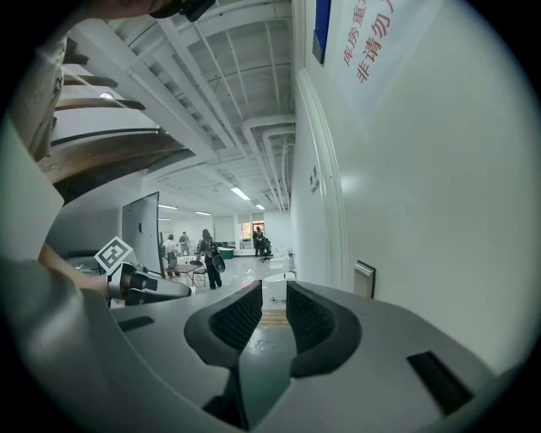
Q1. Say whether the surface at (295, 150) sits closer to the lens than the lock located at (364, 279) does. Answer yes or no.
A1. No

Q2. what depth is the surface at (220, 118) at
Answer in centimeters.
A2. Around 103.8 centimeters

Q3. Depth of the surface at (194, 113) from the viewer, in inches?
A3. Around 42.7 inches

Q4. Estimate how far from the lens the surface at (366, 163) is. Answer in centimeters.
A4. Around 20.6 centimeters

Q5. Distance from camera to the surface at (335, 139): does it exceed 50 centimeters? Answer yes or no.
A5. No

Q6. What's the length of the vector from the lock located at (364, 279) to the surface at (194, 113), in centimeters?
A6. Around 194.5 centimeters

